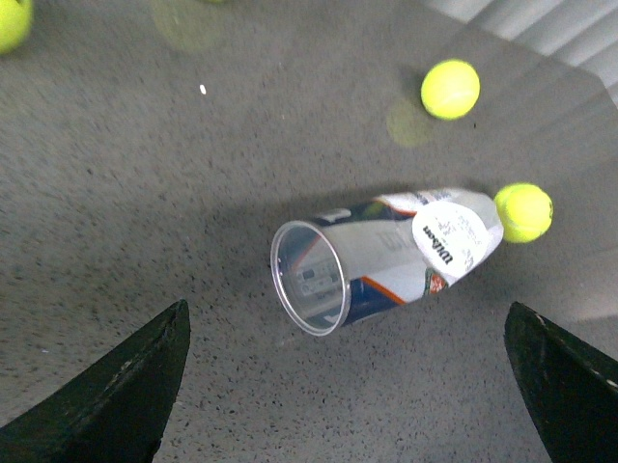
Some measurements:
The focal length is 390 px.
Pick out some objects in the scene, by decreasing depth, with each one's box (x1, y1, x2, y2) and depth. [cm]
yellow tennis ball: [421, 60, 480, 121]; 44.2 cm
yellow tennis ball: [494, 183, 553, 243]; 41.2 cm
clear plastic tennis ball can: [270, 188, 503, 336]; 26.0 cm

